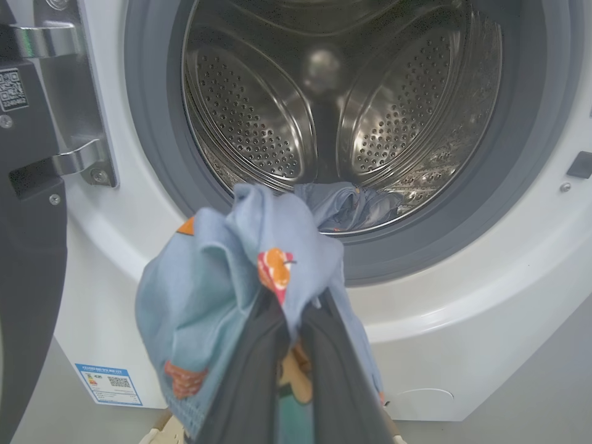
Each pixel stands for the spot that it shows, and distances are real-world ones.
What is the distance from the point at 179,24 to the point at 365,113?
1.313 ft

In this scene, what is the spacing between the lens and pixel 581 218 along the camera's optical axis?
259mm

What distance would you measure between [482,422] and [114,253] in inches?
24.43

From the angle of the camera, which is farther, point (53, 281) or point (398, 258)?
point (398, 258)

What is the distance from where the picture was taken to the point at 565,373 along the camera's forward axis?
59.8 cm

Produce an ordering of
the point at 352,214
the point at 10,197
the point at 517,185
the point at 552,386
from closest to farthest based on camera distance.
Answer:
the point at 10,197 < the point at 517,185 < the point at 352,214 < the point at 552,386

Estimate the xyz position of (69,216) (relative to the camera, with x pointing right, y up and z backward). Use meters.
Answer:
(-0.187, 0.005, -0.247)

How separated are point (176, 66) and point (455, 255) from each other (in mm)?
295

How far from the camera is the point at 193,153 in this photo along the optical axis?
0.263m

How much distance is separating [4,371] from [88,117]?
0.173 meters

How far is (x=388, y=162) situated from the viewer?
0.574 meters

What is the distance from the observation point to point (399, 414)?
0.455m

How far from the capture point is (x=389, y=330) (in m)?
0.341

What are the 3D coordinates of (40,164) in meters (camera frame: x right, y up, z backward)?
(-0.162, 0.037, -0.187)

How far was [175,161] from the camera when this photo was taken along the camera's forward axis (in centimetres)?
23.6

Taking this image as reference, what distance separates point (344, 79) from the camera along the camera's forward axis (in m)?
0.491

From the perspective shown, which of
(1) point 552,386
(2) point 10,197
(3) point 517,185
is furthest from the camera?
(1) point 552,386

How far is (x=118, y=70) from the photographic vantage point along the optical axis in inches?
7.76

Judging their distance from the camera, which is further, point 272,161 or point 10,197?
point 272,161

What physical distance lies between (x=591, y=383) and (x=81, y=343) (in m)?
0.911

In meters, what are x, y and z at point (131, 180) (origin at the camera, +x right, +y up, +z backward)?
(-0.134, 0.034, -0.245)

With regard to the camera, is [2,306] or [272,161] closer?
[2,306]

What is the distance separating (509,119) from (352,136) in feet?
1.063
